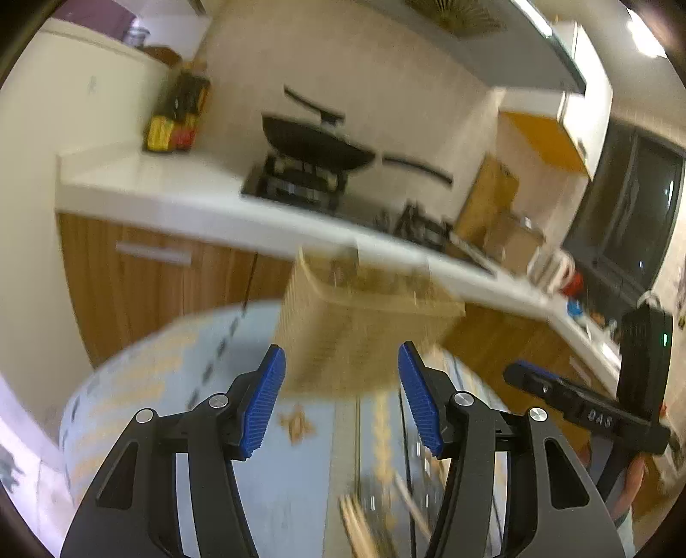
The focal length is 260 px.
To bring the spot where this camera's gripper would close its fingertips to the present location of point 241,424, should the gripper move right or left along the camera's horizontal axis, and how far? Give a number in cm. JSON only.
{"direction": "left", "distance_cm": 3.1}

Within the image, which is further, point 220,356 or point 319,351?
point 220,356

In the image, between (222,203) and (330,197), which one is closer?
(222,203)

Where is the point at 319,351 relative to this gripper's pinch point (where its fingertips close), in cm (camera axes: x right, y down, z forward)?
(-2.1, 2.5, 9.9)

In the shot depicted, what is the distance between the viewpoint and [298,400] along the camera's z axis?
0.27 m

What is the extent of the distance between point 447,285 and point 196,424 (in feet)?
1.81

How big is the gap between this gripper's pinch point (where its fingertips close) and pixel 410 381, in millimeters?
40

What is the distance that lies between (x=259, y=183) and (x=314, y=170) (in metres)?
0.17

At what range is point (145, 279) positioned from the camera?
14.26 inches

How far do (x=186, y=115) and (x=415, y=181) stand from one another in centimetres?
90.1

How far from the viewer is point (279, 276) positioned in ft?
1.42

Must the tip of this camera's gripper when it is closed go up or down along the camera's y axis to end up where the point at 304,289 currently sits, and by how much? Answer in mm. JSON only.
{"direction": "up", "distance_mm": 30}

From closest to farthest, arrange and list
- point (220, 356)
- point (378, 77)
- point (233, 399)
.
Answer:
point (233, 399) → point (220, 356) → point (378, 77)

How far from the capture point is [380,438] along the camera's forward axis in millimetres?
261

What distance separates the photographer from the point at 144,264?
0.35 metres

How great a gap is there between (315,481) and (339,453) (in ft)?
0.14

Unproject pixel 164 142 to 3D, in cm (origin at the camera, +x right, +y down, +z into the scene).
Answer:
(-46.1, -36.7, 49.3)

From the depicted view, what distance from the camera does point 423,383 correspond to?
0.09m

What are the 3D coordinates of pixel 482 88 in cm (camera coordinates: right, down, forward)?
(64.1, -89.7, 82.5)

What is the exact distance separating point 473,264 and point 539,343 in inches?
20.46

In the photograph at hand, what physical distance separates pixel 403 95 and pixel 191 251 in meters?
0.94

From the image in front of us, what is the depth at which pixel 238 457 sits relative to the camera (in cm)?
6.2

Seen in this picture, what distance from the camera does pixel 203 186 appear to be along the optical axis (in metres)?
0.40

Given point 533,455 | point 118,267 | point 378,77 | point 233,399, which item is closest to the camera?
point 533,455

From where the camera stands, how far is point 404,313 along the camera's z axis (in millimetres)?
230

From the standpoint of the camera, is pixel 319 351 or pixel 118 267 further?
pixel 118 267

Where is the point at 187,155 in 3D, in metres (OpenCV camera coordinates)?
(-0.458, -0.379, 0.609)
